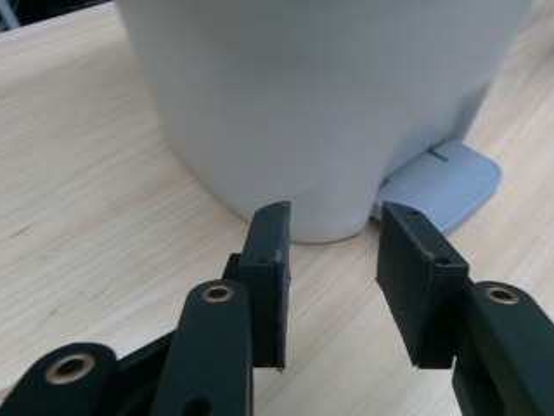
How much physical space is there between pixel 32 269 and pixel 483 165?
0.24 meters

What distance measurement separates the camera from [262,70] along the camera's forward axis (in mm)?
129

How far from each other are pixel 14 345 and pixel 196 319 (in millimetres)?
156

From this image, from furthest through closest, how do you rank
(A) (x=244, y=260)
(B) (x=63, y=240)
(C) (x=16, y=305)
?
(B) (x=63, y=240)
(C) (x=16, y=305)
(A) (x=244, y=260)

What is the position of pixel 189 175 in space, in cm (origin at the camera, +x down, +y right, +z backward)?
(-2.0, -5.3, -23.7)

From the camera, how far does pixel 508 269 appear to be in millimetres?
183

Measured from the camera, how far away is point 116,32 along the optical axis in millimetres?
364

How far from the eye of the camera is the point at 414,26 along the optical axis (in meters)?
0.12

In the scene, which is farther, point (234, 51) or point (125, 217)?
point (125, 217)

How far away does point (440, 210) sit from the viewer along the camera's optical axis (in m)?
0.17

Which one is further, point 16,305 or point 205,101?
point 16,305

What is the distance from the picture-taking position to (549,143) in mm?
241

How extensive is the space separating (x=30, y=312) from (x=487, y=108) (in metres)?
0.31

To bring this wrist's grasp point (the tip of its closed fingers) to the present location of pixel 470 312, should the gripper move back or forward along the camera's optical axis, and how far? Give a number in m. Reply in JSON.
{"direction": "back", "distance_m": 0.045}

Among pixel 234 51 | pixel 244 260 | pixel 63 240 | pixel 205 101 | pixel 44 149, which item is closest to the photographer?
pixel 244 260

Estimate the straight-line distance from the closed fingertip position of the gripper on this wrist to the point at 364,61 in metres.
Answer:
0.06

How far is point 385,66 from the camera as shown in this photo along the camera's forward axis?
0.12 metres

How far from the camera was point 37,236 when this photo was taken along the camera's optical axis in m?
0.21

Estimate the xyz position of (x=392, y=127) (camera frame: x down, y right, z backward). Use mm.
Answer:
(-32, 47, -148)

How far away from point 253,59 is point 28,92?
25.8 cm

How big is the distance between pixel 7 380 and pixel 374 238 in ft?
0.59

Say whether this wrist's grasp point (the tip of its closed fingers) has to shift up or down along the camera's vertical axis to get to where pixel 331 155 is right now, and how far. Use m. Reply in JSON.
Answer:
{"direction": "up", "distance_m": 0.029}

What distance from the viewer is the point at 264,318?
0.255 ft

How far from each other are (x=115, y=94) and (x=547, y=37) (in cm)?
38.5

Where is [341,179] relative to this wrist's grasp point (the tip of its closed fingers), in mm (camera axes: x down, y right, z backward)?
(-20, 11, -50)

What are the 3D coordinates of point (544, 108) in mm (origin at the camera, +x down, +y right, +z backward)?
(-74, 200, -265)

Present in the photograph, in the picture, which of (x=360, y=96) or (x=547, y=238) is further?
(x=547, y=238)
